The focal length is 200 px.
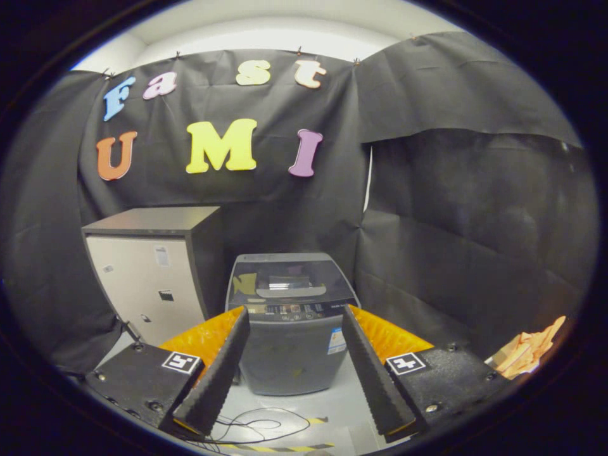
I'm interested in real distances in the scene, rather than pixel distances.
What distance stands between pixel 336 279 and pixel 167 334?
609mm

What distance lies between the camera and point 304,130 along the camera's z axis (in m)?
0.962

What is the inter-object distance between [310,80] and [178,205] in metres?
1.084

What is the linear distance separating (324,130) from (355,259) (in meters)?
0.837

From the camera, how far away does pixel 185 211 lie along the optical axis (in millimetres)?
594

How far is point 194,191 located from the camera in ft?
2.989

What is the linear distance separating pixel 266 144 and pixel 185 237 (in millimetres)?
751

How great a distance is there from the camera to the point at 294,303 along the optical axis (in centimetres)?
52.2

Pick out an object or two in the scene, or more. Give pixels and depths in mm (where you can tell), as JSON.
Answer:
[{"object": "cabinet", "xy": [152, 278], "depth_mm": 391}, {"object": "black cloth wall", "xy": [459, 209], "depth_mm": 575}, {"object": "thin cable", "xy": [263, 425]}, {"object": "pale floor", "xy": [332, 399]}]

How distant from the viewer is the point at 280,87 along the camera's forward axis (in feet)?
2.756

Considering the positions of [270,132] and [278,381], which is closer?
[278,381]

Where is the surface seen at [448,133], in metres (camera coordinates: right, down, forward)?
(0.543, -0.410, 0.533)

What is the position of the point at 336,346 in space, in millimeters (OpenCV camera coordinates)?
(104, 421, 527)

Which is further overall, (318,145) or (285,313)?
(318,145)

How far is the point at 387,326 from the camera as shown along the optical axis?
108 millimetres

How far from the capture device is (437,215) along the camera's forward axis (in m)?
0.670

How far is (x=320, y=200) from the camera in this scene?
111.1 cm

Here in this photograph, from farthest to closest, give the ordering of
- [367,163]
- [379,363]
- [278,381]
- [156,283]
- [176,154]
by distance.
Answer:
[367,163], [176,154], [278,381], [156,283], [379,363]
